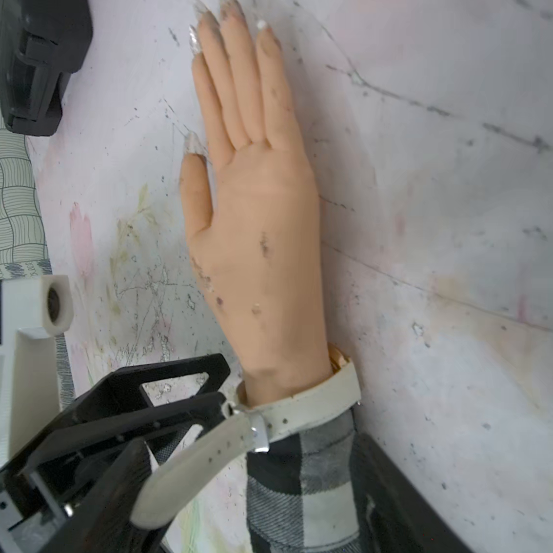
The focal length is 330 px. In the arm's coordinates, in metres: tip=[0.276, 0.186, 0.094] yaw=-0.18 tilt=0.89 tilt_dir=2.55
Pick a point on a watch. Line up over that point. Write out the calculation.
Watch: pixel (310, 404)
Spot straight below the gripper: (385, 370)
Error right in the image ~ -0.012 m
Error up in the image ~ -0.006 m
Image right, in the arm's axes = (cos(yaw), sin(yaw)) = (cos(-0.18), sin(-0.18)) = (0.984, -0.179)
Image up, in the arm's axes = (-sin(yaw), cos(yaw)) = (0.179, 0.984)
Move = error right * image right + error up * image up = -0.012 * (0.984, -0.179) + (-0.006) * (0.179, 0.984) = (-0.013, -0.004) m
Goal = tip + move = (0.276, 0.186) + (-0.013, -0.004) = (0.263, 0.182) m
Distance to move = sqrt((-0.013)**2 + (-0.004)**2) = 0.014 m
Lined up before moving (within 0.02 m)? 0.014 < 0.02, so yes
